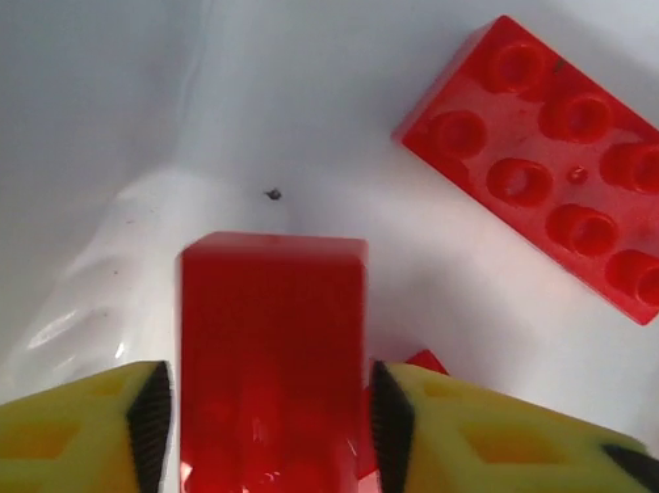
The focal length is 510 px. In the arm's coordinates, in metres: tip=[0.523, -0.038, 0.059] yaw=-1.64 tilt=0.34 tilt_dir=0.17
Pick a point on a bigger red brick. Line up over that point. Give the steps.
Bigger red brick: pixel (553, 163)
Spot straight below the gripper: (270, 388)
Offset right in the picture ≈ 0.054 m
Offset up in the picture ≈ 0.040 m
Picture right, in the arm's axes = (cos(yaw), sin(yaw)) = (cos(-1.64), sin(-1.64)) = (-0.069, -0.998)
Picture up, in the arm's axes = (-sin(yaw), cos(yaw)) = (0.998, -0.069)
Move = offset right · picture right + offset up · picture up = 0.054 · (-0.069, -0.998) + 0.040 · (0.998, -0.069) = (0.036, -0.057) m
Goal = tip + move = (0.523, -0.038) + (0.036, -0.057) = (0.559, -0.095) m
Distance to move = √(0.036² + (-0.057)²) = 0.067 m
Lined up to begin with (within 0.02 m)? 0.067 ≥ 0.02, so no
